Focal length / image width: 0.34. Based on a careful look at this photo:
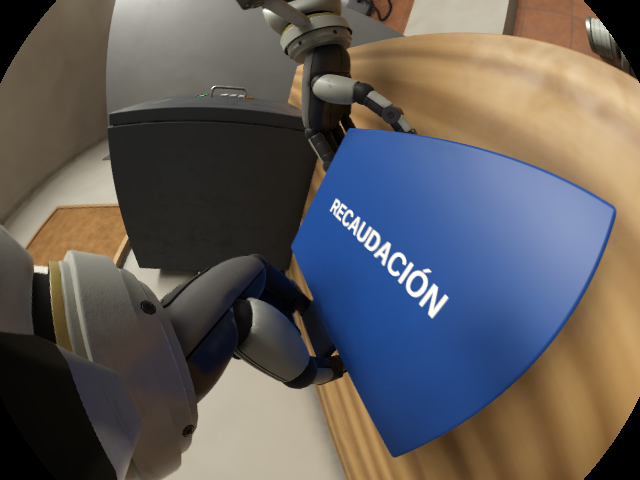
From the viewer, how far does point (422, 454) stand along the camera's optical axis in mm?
116

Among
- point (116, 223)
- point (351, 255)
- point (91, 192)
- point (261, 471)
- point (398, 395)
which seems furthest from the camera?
point (91, 192)

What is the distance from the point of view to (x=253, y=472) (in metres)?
0.21

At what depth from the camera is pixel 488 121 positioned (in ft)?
0.32

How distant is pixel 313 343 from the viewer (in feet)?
0.41

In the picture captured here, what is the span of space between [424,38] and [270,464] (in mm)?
654

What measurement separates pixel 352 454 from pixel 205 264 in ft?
1.69

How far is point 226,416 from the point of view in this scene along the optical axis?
0.29 metres

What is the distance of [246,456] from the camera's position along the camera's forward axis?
23.3 cm

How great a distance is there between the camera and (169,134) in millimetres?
273

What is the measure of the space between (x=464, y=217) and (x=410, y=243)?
1.03 inches

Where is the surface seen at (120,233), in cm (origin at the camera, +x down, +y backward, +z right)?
(-2.2, -51.4, -68.8)

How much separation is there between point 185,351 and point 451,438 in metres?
0.20

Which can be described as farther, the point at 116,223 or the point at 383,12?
the point at 383,12

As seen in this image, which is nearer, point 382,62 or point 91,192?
point 382,62

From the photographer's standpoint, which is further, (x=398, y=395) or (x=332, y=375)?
(x=332, y=375)

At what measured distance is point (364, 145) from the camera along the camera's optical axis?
0.442ft

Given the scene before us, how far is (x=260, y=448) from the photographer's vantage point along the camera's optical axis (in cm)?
25.4

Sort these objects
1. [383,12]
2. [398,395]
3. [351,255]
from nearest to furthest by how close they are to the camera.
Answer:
[398,395], [351,255], [383,12]

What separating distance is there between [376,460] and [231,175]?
20.40 inches

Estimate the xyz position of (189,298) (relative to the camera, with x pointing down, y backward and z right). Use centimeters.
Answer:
(1.9, -5.8, -4.1)

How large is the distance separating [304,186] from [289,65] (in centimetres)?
105.7

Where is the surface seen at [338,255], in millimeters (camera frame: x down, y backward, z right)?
(9, -129, 11)
